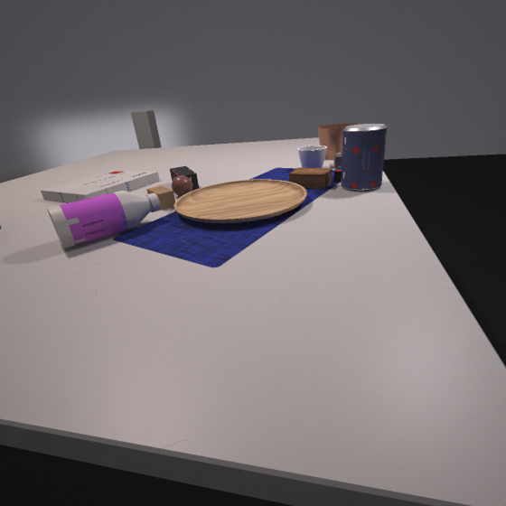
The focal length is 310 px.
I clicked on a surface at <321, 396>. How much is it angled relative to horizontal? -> ~0°
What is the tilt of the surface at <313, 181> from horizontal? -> ~90°
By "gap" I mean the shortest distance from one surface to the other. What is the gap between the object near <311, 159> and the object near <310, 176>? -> ~0.08 m
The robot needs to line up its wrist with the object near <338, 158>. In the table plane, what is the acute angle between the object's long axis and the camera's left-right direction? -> ~81°
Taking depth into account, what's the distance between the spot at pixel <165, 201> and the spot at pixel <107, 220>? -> ~0.14 m
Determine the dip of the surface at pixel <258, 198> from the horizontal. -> ~0°
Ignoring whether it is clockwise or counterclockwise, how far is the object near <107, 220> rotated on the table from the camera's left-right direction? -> ~38°
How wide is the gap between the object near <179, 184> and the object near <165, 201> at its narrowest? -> ~0.02 m
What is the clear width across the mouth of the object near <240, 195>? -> ~0.23 m
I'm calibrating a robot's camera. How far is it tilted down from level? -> ~26°
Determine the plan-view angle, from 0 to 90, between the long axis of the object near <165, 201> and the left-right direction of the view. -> ~53°
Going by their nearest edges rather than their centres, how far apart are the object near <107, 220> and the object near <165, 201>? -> ~0.04 m
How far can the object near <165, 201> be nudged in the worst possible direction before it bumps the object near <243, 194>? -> ~0.01 m
